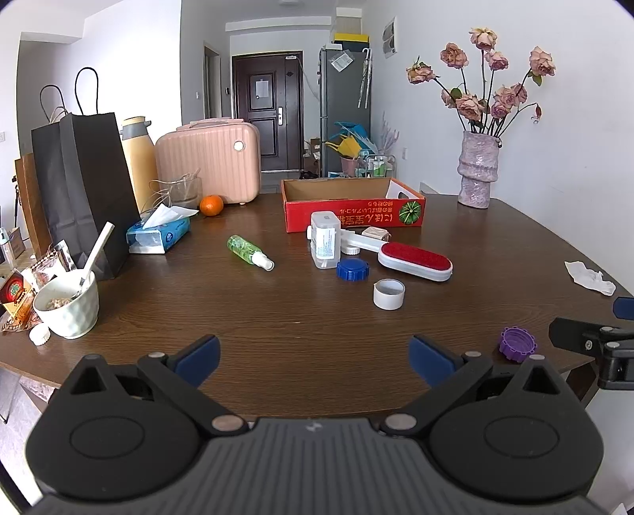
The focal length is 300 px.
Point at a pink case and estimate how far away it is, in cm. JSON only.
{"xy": [210, 159], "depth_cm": 75.7}
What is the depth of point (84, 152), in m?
0.389
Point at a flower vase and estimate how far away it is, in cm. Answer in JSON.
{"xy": [478, 170], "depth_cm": 78.5}
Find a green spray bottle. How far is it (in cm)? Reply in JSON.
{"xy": [250, 252], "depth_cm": 52.0}
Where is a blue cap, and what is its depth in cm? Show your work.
Position in the image: (353, 270)
Edge pixels: (336, 269), (369, 269)
Size in the image = 369 - 336 = 33 px
True size ≈ 5.5 cm
Distance from the camera = focal length * true size / size in the image = 300 * 5.5 / 33 = 50.0 cm
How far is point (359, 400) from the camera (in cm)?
27.7
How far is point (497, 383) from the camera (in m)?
0.077
